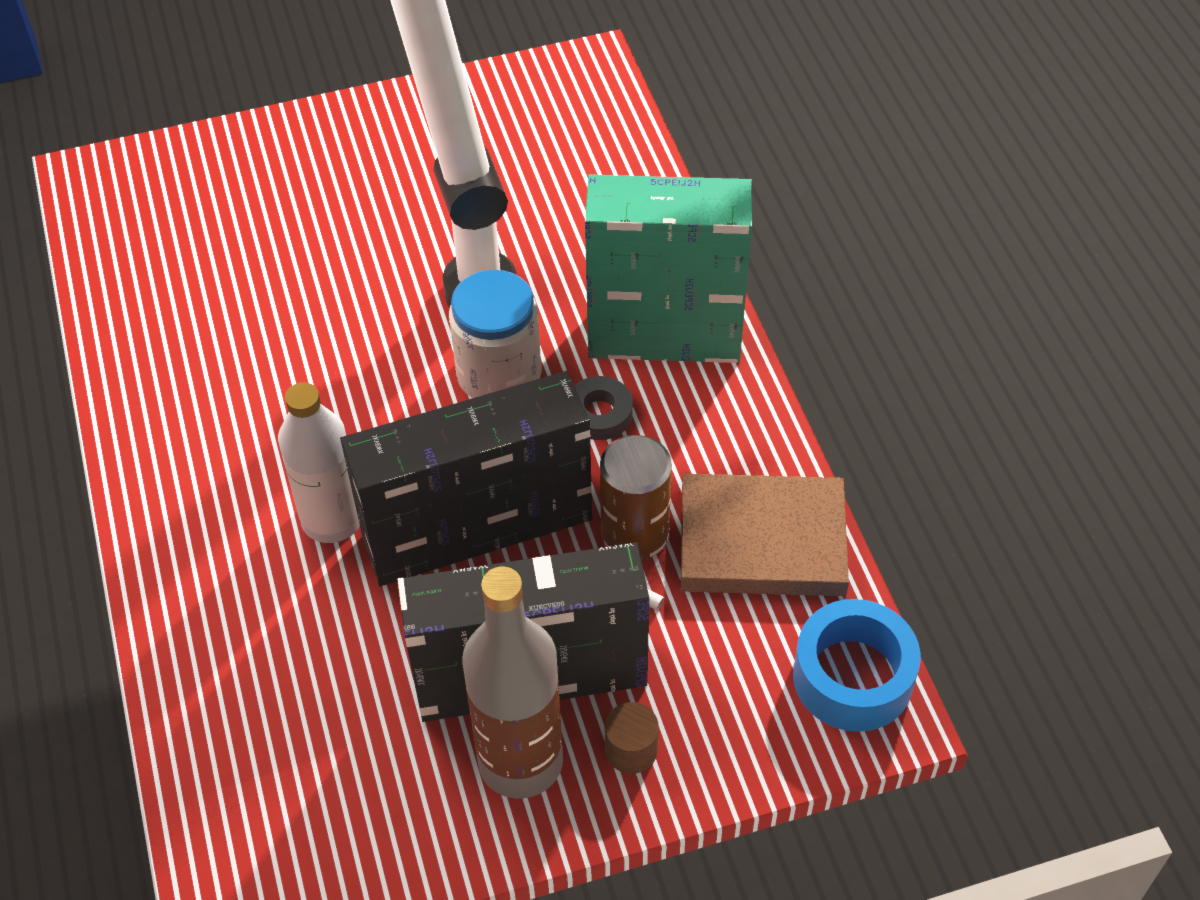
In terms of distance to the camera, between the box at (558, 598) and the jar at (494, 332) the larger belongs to the jar.
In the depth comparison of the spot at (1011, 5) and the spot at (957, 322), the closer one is the spot at (957, 322).
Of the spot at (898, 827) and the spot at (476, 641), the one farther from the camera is the spot at (898, 827).
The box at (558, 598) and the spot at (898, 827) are 1.01 metres apart.
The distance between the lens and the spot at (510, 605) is 1.29 metres.
